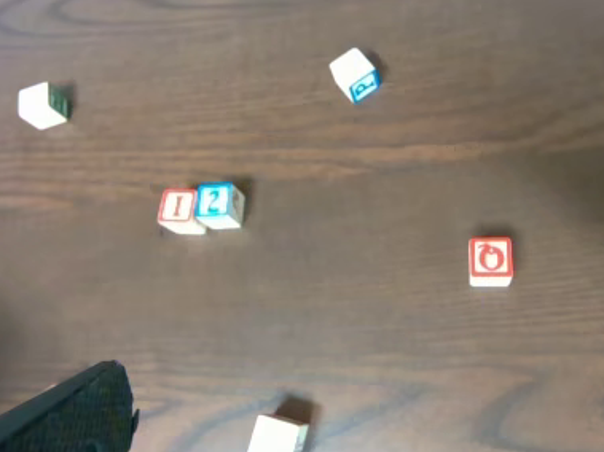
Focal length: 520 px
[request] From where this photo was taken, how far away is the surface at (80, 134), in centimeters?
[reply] 55
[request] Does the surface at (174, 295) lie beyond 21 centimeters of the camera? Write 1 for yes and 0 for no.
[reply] 1
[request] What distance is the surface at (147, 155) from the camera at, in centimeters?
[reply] 52
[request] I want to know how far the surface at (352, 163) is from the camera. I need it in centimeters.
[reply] 45
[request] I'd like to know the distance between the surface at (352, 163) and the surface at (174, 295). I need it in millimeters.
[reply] 190
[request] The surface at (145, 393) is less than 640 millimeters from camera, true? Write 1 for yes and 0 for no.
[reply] 1
